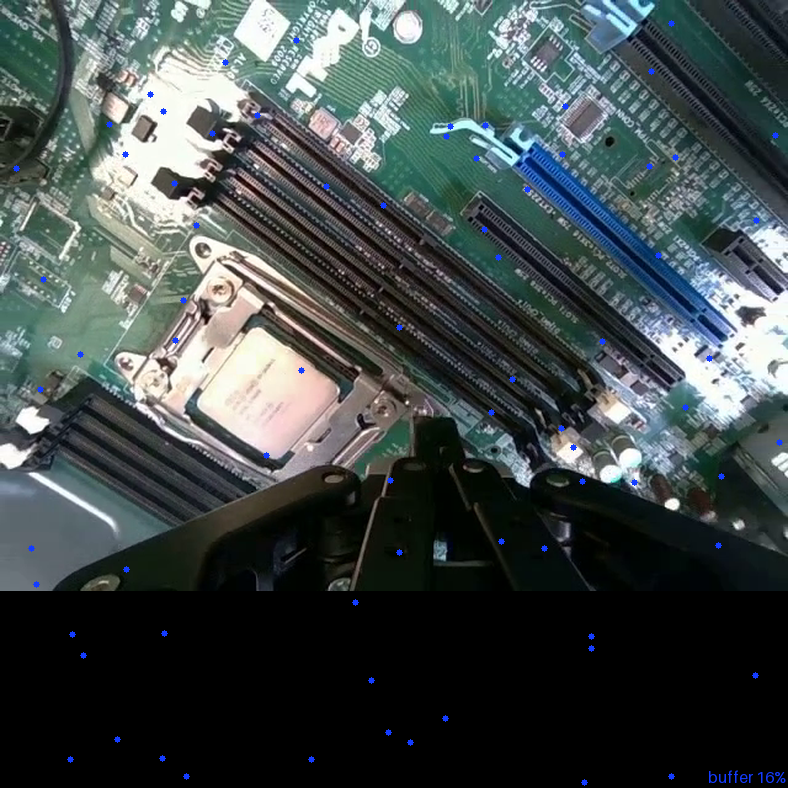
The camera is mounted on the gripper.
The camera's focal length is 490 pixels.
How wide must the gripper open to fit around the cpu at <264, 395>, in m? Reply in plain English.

Close to 0.037m.

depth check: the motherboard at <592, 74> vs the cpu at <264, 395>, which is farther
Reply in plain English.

the cpu

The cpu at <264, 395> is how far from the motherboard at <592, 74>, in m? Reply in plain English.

Around 0.145m.

